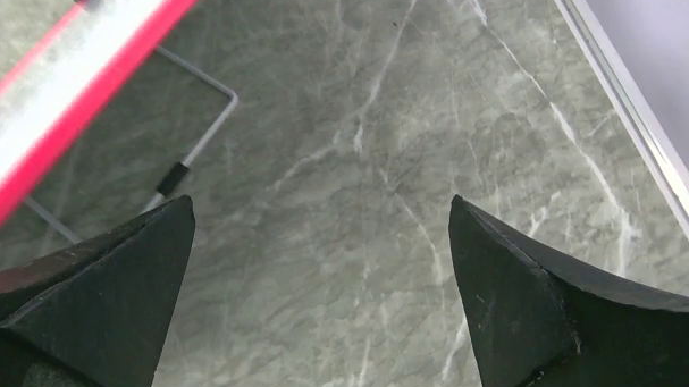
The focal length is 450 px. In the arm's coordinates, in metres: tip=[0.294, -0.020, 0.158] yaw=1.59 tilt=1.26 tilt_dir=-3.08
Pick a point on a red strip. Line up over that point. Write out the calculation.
Red strip: at (80, 114)
Going straight down, the gripper lands at: (357, 269)
Gap right in the image ≈ -0.054 m
Gap up in the image ≈ 0.013 m
Image right, in the arm's axes = (cos(yaw), sin(yaw)) = (cos(1.59), sin(1.59)) = (-0.019, 1.000)
Image up, in the arm's axes = (-sin(yaw), cos(yaw)) = (-1.000, -0.019)
Move = gap right · image right + gap up · image up = -0.054 · (-0.019, 1.000) + 0.013 · (-1.000, -0.019) = (-0.012, -0.054) m
Target = tip + move = (0.294, -0.020) + (-0.012, -0.054) = (0.282, -0.074) m
Distance to move = √((-0.012)² + (-0.054)²) = 0.055 m
Lined up to begin with (within 0.02 m)? 0.055 ≥ 0.02, so no
